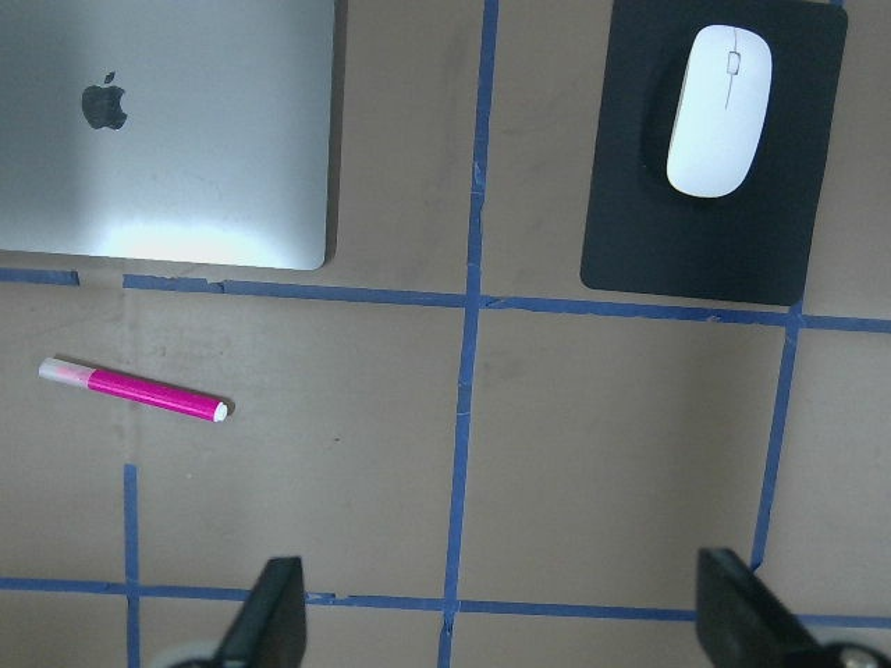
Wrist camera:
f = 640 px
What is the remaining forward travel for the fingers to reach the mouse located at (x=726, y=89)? 0.282 m
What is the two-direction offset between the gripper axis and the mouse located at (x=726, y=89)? Right 0.170 m, up 0.195 m
